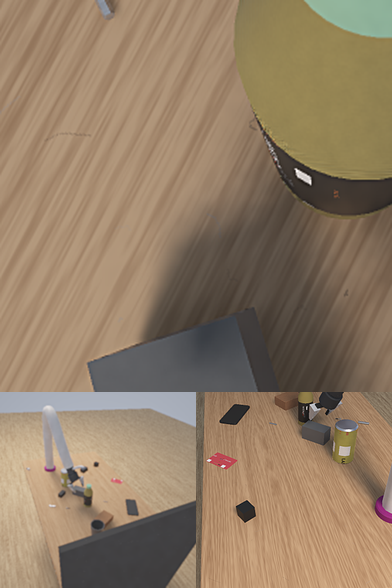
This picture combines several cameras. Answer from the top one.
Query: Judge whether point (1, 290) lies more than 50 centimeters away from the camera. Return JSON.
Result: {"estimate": false}
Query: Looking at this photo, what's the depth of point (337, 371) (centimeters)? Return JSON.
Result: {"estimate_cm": 20.4}
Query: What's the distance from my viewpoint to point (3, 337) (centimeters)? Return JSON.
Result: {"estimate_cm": 23.2}
